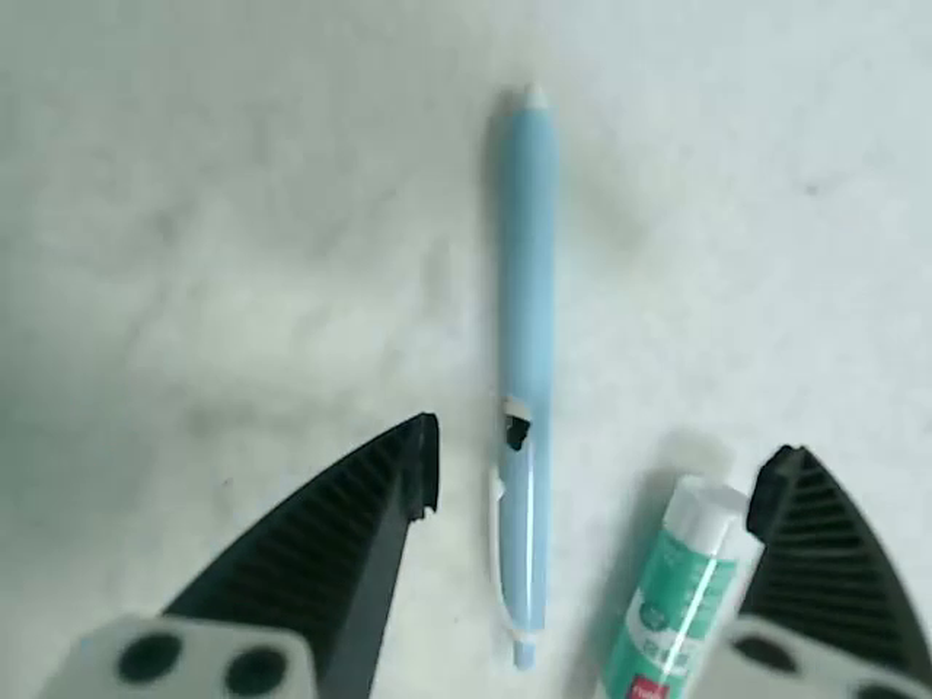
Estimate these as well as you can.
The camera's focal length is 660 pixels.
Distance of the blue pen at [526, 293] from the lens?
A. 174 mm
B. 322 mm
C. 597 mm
A

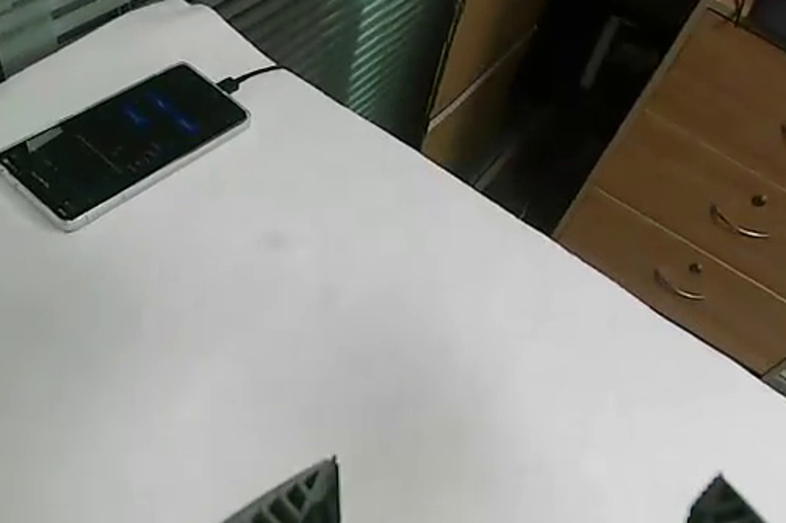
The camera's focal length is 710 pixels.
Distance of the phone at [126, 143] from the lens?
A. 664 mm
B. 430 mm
B

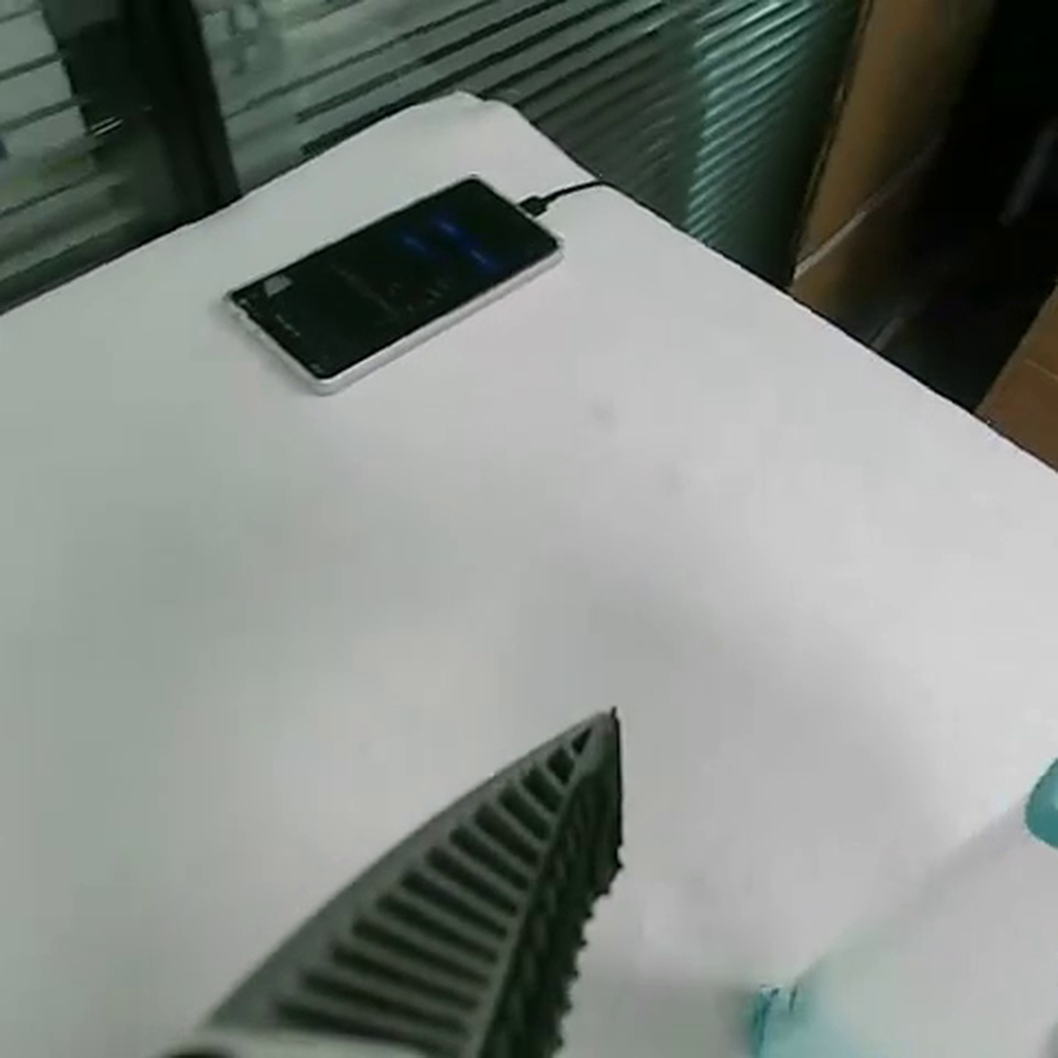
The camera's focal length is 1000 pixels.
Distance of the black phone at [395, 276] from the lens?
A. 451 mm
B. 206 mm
A

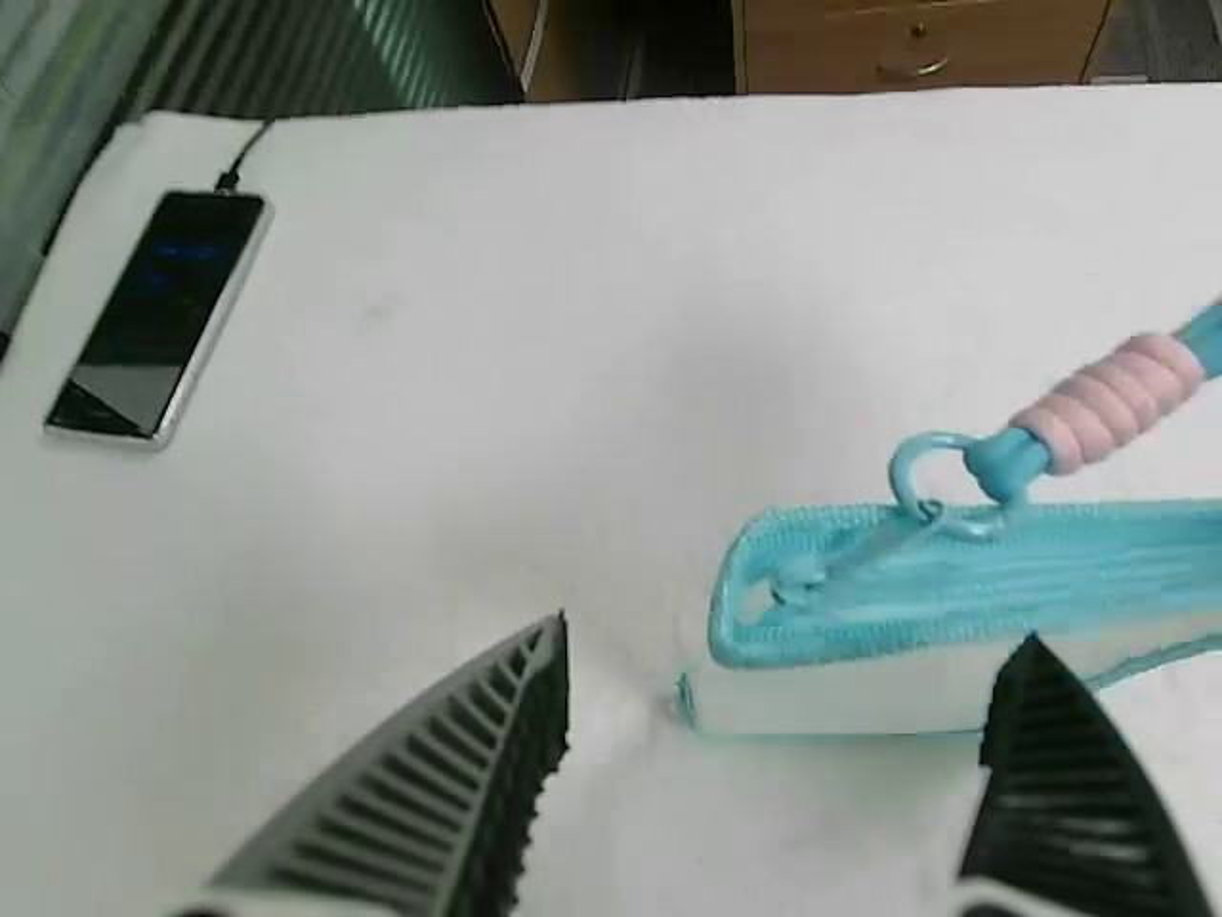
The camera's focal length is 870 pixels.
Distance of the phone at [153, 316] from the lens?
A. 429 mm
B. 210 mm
A

